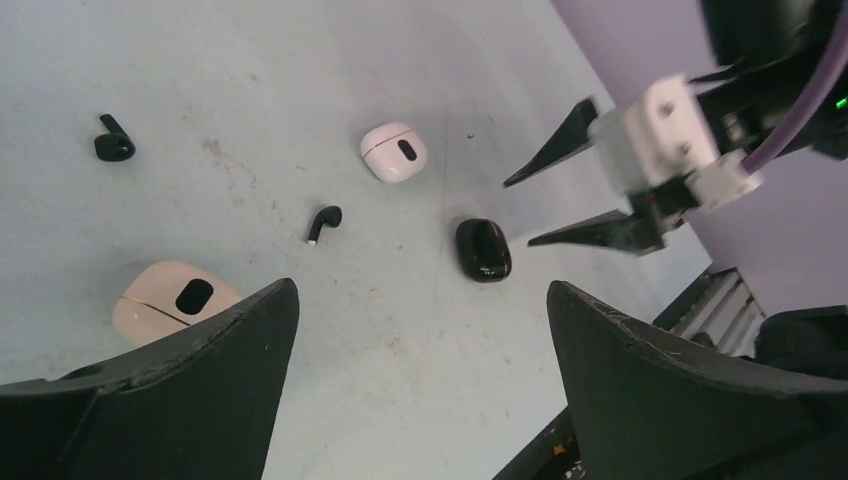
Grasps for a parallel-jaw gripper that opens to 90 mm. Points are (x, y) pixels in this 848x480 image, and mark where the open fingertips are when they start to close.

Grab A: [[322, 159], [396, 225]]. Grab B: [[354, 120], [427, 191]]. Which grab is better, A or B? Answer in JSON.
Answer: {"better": "B", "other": "misses"}

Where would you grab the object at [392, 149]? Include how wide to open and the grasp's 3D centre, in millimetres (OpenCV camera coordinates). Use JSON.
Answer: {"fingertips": [[355, 128], [422, 187]], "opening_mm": 70, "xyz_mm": [-30, -65, 340]}

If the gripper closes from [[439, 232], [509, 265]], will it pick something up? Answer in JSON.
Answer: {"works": true}

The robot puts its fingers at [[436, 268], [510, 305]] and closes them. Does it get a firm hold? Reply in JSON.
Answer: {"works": false, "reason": "slips"}

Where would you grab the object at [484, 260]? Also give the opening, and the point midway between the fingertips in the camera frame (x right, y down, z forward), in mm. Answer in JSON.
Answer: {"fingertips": [[468, 215], [490, 297]], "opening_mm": 73, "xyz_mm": [42, 11, 350]}

